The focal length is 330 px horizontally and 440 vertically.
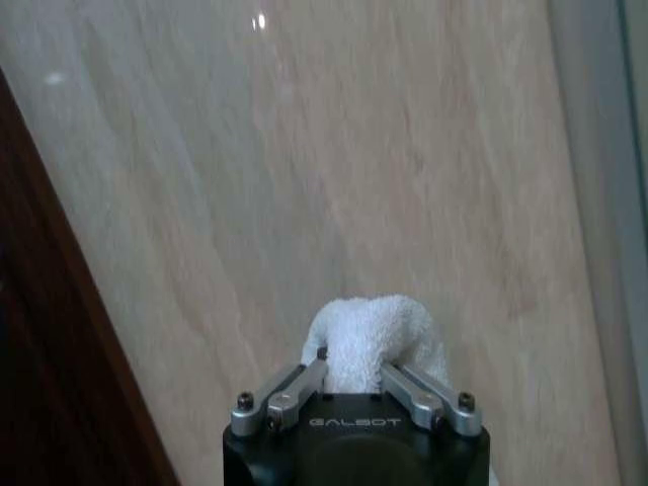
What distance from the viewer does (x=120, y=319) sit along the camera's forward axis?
27.5cm

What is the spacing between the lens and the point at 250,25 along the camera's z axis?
235mm

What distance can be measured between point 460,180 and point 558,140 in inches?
2.72

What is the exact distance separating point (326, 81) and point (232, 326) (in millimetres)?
162

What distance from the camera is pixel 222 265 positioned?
0.868 feet

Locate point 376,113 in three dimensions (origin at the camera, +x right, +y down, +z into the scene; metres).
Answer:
(0.035, -0.072, 0.239)

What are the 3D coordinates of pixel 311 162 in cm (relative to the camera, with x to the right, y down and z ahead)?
(-1.2, -4.8, 24.8)

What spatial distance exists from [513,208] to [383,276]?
0.102 metres

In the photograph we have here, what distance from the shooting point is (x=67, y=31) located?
0.241m

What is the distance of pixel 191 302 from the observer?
0.885ft

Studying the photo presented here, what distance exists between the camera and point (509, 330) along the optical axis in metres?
0.257

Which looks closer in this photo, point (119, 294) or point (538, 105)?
point (538, 105)

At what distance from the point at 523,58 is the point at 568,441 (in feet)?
0.750

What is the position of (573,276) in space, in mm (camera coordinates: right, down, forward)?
(184, 17, 246)

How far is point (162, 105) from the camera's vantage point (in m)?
0.247

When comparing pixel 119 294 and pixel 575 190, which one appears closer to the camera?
pixel 575 190

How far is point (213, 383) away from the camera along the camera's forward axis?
281 millimetres

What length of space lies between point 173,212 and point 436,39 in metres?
0.217

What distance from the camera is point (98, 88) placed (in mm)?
246
